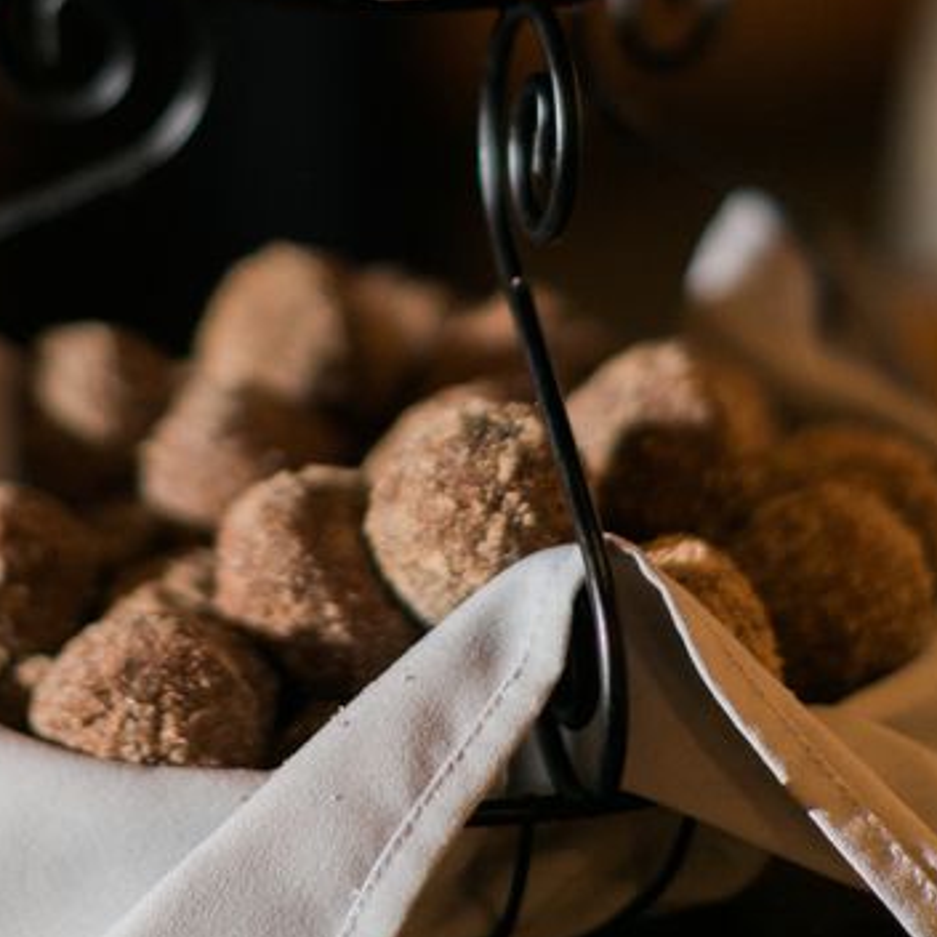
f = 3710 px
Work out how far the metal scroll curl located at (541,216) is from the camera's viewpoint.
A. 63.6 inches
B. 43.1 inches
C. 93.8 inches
B. 43.1 inches

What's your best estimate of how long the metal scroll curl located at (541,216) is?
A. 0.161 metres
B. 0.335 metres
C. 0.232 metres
C. 0.232 metres

